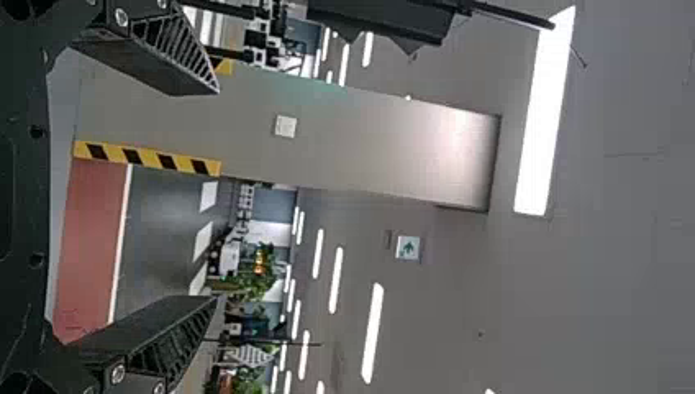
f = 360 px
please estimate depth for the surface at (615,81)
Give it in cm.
174.6 cm
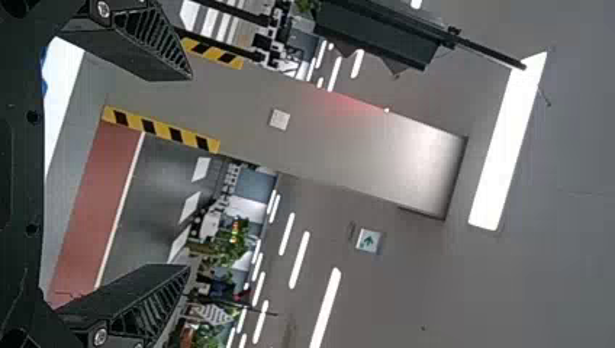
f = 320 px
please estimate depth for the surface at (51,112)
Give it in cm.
45.5 cm
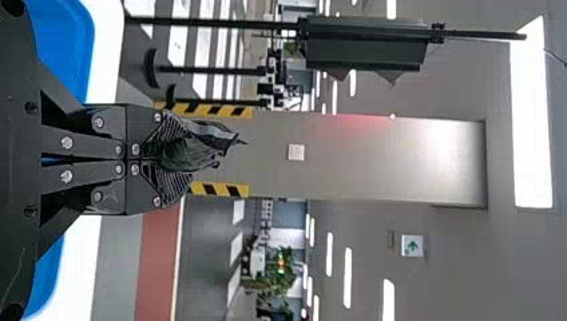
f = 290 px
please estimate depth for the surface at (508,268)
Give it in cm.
198.3 cm
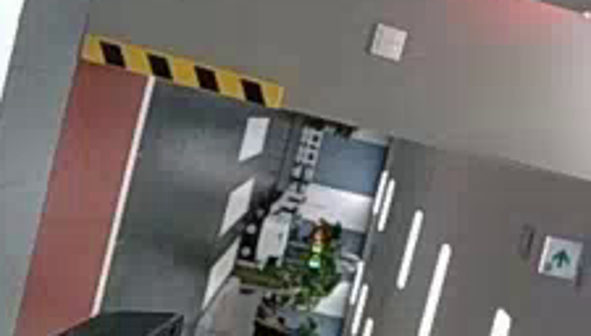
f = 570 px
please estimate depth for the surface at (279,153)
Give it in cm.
672.8 cm
